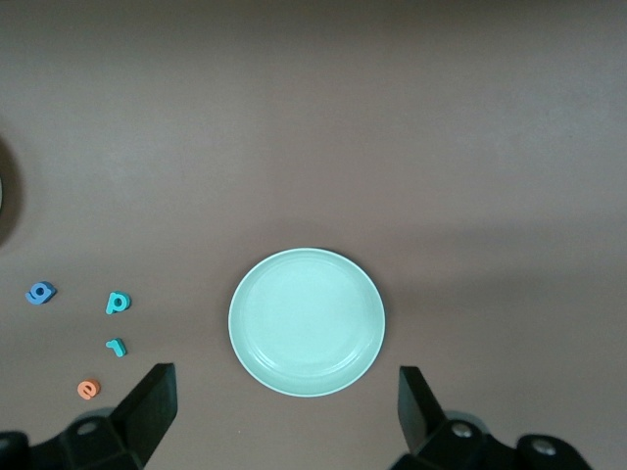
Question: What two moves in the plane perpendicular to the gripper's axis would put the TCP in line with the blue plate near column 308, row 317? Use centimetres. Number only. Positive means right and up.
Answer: (0.4, -8.6)

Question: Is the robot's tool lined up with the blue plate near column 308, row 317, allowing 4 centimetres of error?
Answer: No.

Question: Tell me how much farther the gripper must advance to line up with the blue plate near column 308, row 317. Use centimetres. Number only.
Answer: 33.0

